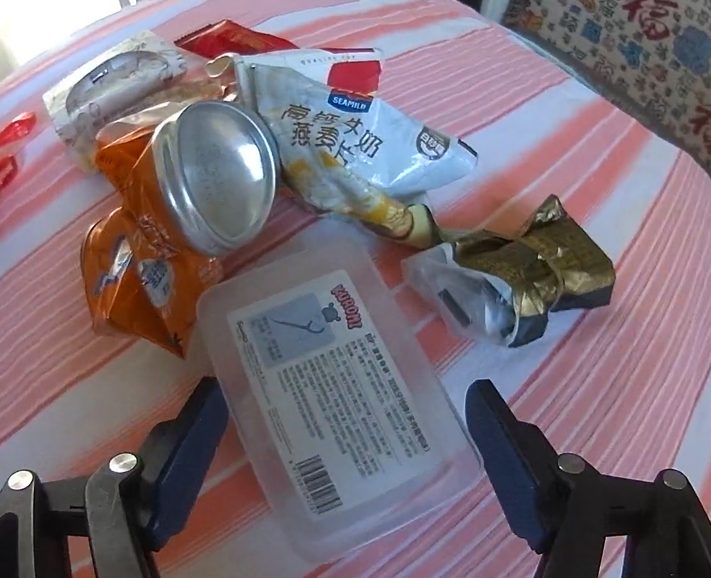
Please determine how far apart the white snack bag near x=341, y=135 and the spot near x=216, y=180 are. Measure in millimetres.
45
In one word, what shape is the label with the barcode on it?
Rectangular
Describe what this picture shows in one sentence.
A two-fingered gripper is held over a table with a pink and white striped cover, where empty wrappers, a metal can and a plastic container are scattered.
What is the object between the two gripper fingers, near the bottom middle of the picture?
It is a translucent plastic box with a printed label.
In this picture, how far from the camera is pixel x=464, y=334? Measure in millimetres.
125
